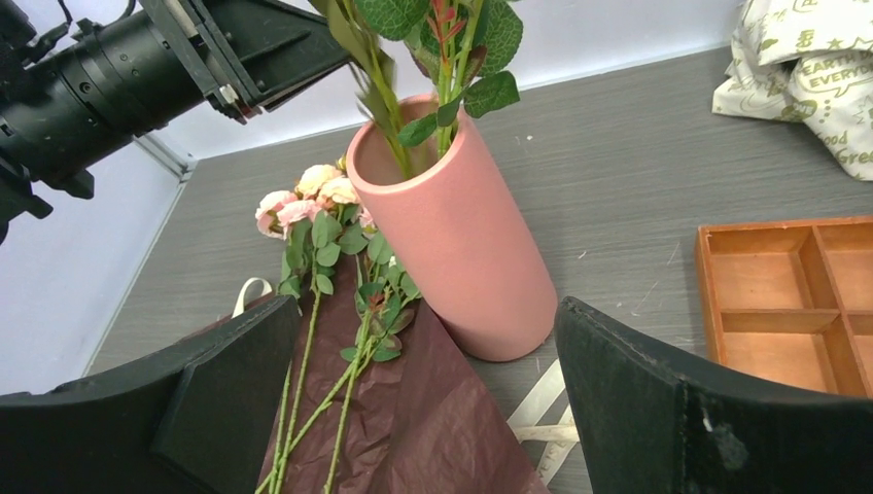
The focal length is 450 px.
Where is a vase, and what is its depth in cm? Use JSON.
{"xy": [447, 215], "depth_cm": 28.5}
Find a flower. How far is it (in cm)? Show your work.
Pixel: (319, 174)
Endpoints: (298, 194), (331, 166)
Apparent size = √((331 − 298)² + (194 − 166)²) = 43 px
Real size ≈ 6.7 cm
Distance from the camera = focal length × real size / apparent size = 450 × 6.7 / 43 = 70.1 cm
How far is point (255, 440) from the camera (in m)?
0.12
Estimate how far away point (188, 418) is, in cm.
8.4
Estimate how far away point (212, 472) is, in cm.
9.3
